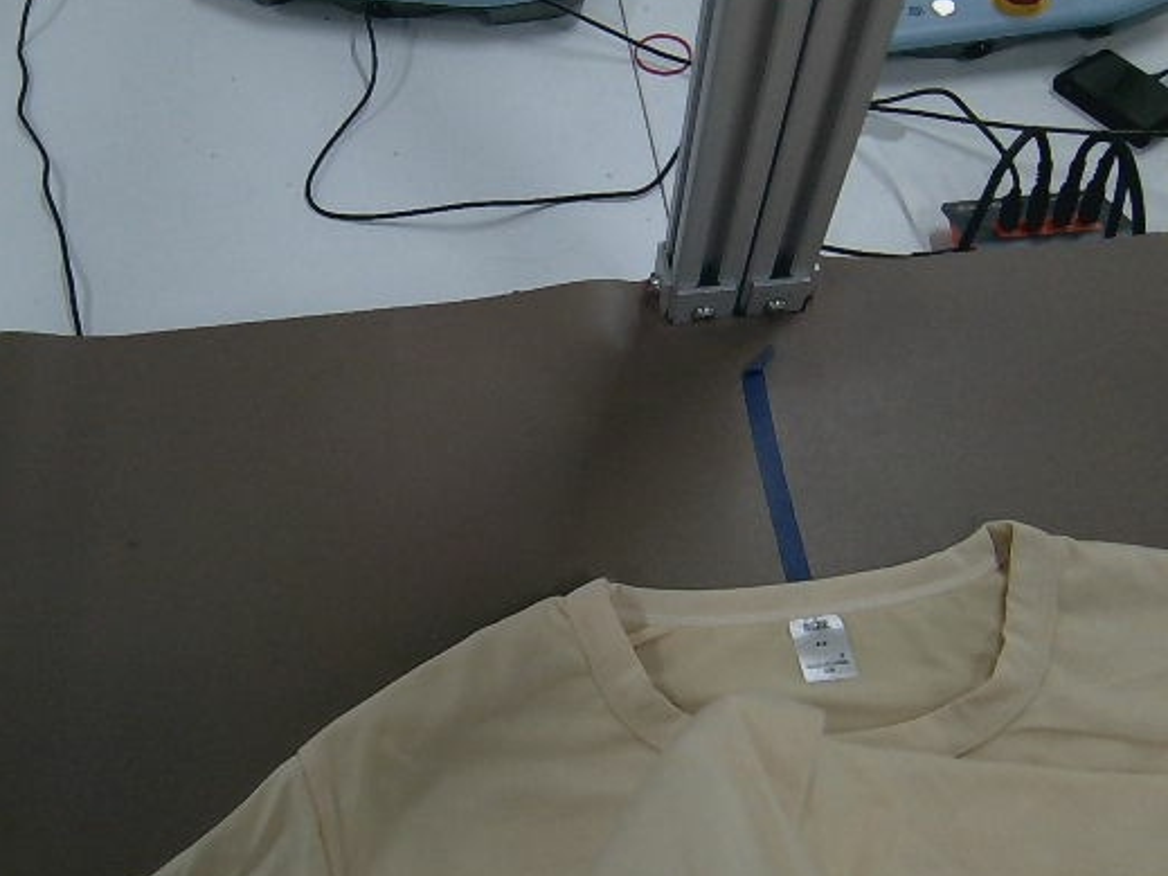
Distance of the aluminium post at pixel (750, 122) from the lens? 38.4 centimeters
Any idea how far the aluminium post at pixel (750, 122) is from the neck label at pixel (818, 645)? 19.9 centimeters
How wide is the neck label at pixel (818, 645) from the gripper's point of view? 2.1 centimeters
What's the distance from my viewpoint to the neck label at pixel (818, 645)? 40.5 centimeters
